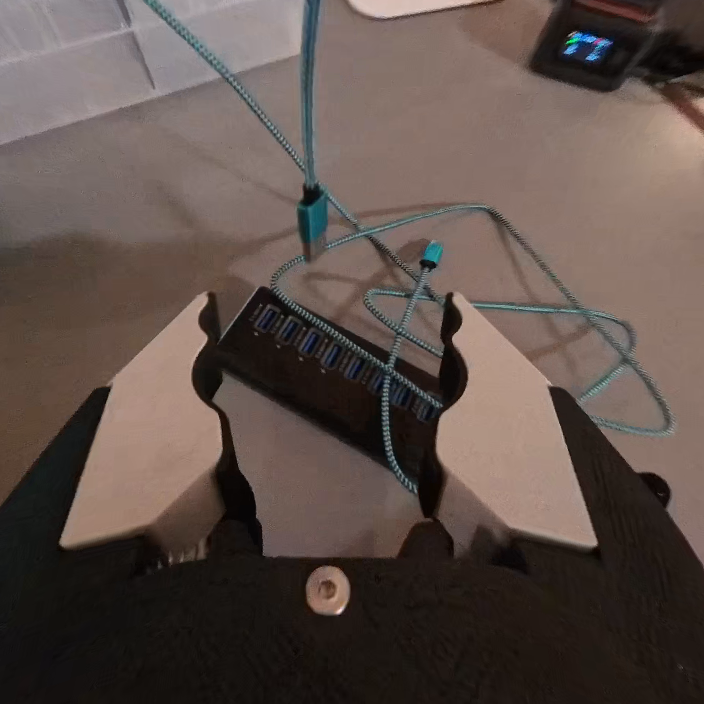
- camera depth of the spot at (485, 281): 25 cm
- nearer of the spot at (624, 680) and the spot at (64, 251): the spot at (624, 680)
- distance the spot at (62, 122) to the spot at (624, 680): 38 cm
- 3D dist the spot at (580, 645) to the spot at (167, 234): 26 cm
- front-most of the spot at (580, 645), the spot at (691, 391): the spot at (580, 645)
